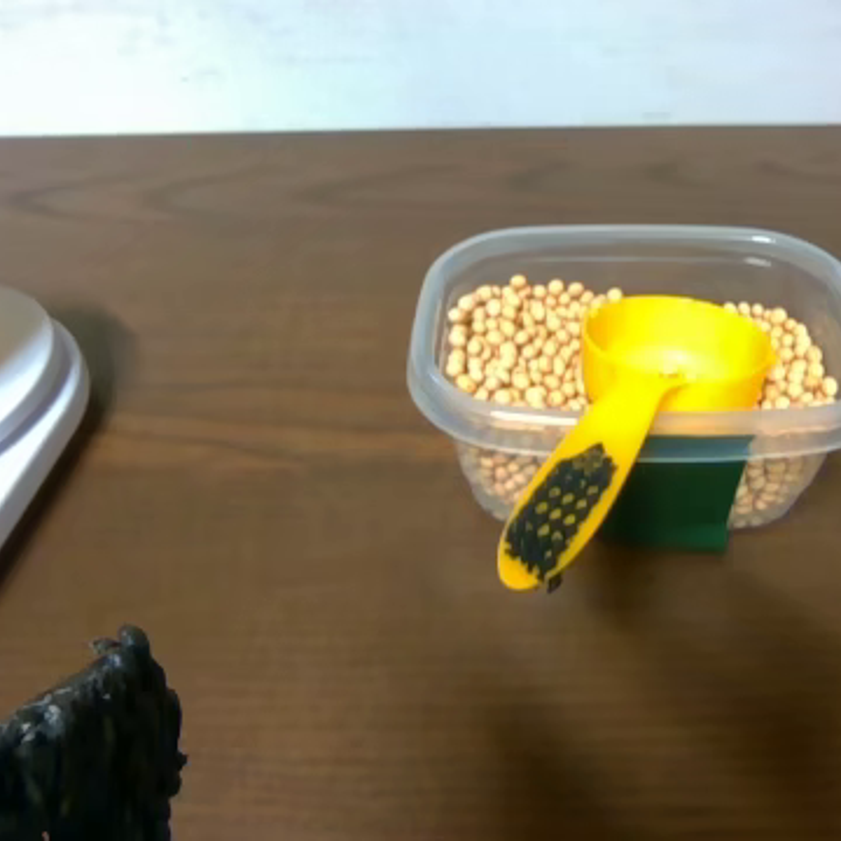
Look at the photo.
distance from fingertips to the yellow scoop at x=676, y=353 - 0.197 m.
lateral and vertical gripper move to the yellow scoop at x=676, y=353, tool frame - Right 0.055 m, down 0.022 m.
